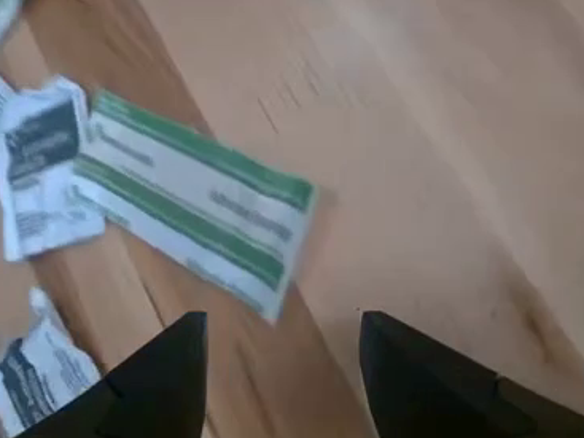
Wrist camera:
Prompt: Distance from the end of the fingers to the green-striped strip located at <284, 187>, please.
Options: 1.2 cm | 2.5 cm | 1.7 cm | 3.7 cm
Response: 3.7 cm

Prompt: Distance from the end of the fingers to the green-white strip packet located at <217, 209>, please.
Options: 4.3 cm | 2.3 cm | 1.2 cm
Response: 4.3 cm

